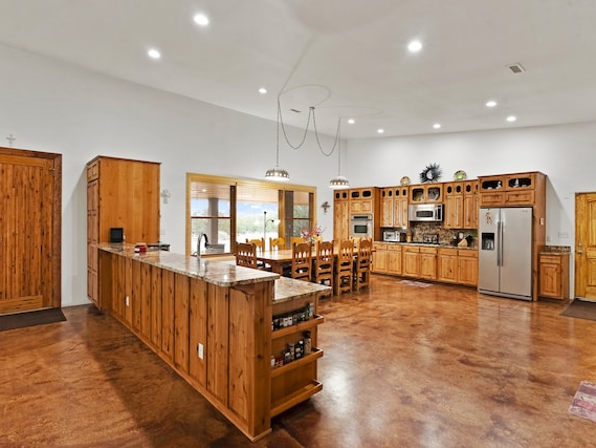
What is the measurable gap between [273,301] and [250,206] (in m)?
5.48

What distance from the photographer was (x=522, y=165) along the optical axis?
23.2 ft

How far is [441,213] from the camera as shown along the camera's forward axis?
794cm

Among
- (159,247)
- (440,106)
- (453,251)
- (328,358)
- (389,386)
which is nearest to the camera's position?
(389,386)

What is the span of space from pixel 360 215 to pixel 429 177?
1.92 metres

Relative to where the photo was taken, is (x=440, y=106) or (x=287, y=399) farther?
(x=440, y=106)

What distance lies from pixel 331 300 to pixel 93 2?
5.11 meters

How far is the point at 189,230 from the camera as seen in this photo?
6695mm

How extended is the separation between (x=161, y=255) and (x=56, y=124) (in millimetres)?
3301

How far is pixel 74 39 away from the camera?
4.38m

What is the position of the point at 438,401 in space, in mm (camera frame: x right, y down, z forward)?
(1111, 1400, 2748)

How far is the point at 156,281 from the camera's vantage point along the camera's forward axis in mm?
3459

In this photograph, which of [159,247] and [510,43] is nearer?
[510,43]

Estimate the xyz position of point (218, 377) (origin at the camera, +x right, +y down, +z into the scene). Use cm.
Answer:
(-59, 113, 256)

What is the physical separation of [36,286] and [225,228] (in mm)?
3281

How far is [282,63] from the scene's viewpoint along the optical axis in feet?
15.1

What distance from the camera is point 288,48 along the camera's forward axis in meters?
4.19

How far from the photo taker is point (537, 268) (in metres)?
6.41

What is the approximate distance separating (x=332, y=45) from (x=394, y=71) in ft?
3.72

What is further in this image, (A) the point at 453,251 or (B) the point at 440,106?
(A) the point at 453,251

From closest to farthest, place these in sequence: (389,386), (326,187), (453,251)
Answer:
(389,386) → (453,251) → (326,187)

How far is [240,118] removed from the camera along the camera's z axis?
733 cm

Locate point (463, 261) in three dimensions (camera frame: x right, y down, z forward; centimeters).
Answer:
(351, 80, 737)
